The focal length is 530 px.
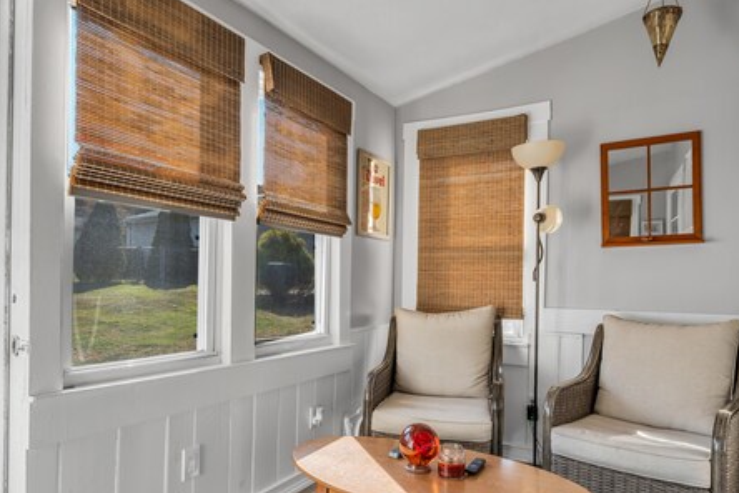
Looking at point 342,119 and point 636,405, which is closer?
point 636,405

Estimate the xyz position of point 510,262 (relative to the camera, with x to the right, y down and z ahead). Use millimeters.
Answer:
(907, 110, 3437)

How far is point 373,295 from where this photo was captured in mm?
3581

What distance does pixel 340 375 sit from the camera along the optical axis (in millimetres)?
3129

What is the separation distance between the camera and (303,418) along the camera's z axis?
9.16 ft

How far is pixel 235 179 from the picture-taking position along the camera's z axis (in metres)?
2.40

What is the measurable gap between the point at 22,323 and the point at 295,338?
4.90 ft

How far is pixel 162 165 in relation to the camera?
2.06m

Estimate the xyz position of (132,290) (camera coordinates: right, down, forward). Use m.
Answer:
(-0.93, 0.18, 2.05)

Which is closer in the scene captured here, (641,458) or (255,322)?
(641,458)

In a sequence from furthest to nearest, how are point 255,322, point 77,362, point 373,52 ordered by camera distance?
point 373,52, point 255,322, point 77,362

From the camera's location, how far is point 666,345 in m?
2.64

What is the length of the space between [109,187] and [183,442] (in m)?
1.04

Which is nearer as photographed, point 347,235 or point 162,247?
point 162,247

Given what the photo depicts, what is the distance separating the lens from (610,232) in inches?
125

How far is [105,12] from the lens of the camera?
1875 millimetres

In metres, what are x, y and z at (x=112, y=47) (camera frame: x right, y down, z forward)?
(-0.92, -0.70, 1.93)

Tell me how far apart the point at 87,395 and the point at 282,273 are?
128 cm

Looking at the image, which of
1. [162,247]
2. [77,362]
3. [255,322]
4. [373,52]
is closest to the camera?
[77,362]

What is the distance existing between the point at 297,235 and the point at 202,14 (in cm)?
120

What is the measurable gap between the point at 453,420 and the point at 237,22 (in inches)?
85.1

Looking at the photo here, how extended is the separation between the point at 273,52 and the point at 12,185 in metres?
1.47

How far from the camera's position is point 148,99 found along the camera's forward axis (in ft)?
6.70
